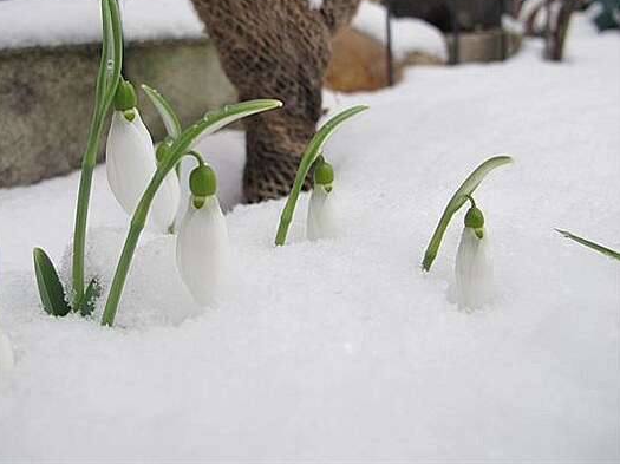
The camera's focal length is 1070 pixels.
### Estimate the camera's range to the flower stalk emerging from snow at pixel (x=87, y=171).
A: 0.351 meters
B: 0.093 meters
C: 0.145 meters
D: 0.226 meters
D

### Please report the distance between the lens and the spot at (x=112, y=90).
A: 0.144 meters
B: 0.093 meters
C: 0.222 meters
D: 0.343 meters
C

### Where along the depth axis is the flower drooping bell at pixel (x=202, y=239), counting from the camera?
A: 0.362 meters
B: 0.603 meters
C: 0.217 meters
C

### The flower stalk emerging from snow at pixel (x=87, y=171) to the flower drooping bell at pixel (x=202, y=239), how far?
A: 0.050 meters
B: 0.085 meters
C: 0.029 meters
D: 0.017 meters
C

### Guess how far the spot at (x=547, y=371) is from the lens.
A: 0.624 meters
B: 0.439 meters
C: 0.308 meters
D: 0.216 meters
D

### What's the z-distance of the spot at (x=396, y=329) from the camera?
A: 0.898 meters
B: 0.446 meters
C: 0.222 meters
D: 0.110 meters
C

